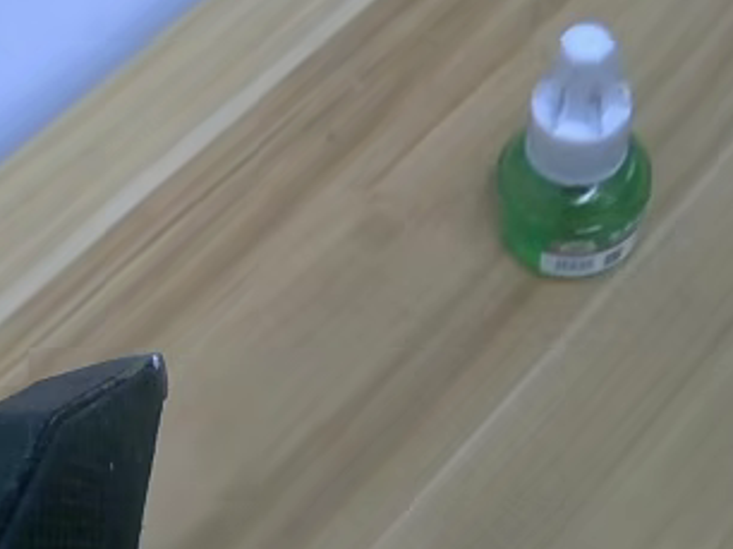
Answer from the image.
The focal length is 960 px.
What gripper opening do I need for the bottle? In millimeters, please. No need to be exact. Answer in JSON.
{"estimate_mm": 38}

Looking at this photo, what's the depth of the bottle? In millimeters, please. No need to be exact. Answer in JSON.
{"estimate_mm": 245}

